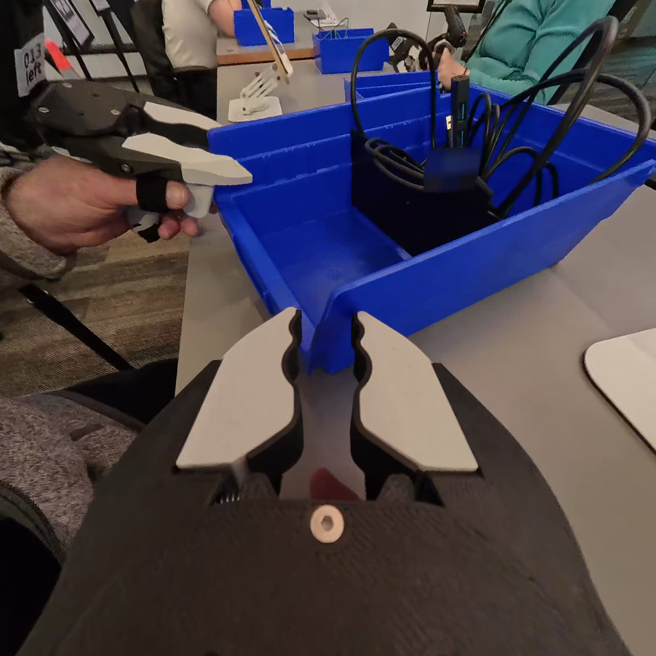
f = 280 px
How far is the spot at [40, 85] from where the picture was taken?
It's roughly 19.6 centimeters from the lens.
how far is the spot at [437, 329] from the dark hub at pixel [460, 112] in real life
~16.7 centimeters
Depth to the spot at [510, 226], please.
About 15.7 centimeters.
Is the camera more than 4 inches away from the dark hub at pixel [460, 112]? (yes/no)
yes
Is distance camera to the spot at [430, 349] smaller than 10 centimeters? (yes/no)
no
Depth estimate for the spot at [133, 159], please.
Estimated at 19.7 centimeters.
